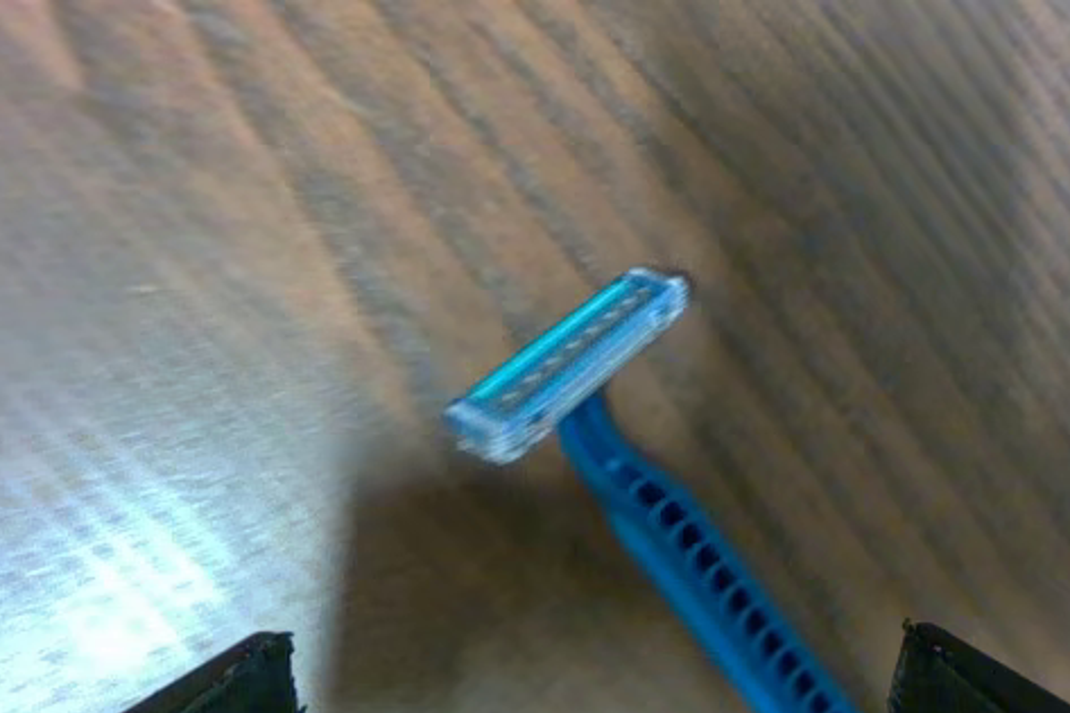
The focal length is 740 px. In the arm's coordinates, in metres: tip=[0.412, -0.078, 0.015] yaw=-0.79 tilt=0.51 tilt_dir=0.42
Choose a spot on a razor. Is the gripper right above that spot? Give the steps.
Razor: pixel (630, 490)
Where the gripper would land: (545, 618)
Offset right in the picture ~ 0.013 m
Offset up in the picture ~ 0.021 m
Picture right, in the arm's axes = (cos(yaw), sin(yaw)) = (cos(-0.79), sin(-0.79)) = (0.704, -0.710)
Picture up, in the arm's axes = (-sin(yaw), cos(yaw)) = (0.710, 0.704)
Move = offset right * picture right + offset up * picture up = 0.013 * (0.704, -0.710) + 0.021 * (0.710, 0.704) = (0.024, 0.006) m
Goal = tip + move = (0.412, -0.078) + (0.024, 0.006) = (0.436, -0.072) m
Distance to move = sqrt(0.024**2 + 0.006**2) = 0.025 m
Lined up (within 0.02 m)? 0.025 >= 0.02, so no
